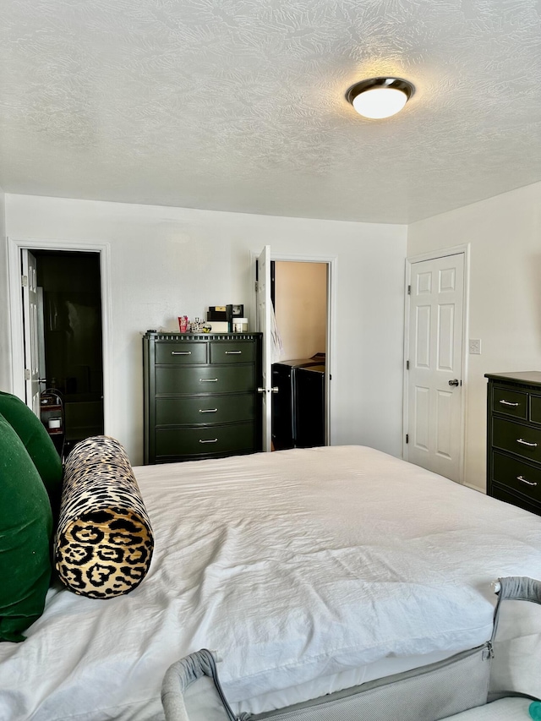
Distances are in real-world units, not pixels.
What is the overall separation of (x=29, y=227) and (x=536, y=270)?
3.81 m

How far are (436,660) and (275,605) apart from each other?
46cm

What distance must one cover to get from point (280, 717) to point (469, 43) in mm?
2189

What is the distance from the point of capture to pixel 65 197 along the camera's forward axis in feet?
12.2

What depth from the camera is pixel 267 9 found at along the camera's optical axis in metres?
1.53

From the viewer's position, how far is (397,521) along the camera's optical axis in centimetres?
163

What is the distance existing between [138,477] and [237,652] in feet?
3.96

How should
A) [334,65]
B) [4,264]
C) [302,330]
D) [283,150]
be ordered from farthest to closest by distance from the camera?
1. [302,330]
2. [4,264]
3. [283,150]
4. [334,65]

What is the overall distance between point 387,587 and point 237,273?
336 cm

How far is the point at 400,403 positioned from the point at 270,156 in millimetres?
2963

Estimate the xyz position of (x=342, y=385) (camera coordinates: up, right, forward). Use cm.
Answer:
(-24, 72, 465)

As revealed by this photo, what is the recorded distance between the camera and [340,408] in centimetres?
464

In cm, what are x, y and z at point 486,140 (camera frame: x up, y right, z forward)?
(121, 119, 259)

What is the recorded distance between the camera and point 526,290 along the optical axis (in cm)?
342

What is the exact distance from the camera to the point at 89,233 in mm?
3818

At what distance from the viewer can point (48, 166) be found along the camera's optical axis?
9.86ft

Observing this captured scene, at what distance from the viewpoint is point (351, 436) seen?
4.71m

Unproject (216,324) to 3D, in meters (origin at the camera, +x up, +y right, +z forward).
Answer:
(0.31, -0.46, 4.02)

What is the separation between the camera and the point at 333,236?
4.52 m

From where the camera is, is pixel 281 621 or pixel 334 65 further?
pixel 334 65

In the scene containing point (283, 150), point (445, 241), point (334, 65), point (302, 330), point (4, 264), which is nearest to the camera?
point (334, 65)

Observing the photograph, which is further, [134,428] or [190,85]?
[134,428]
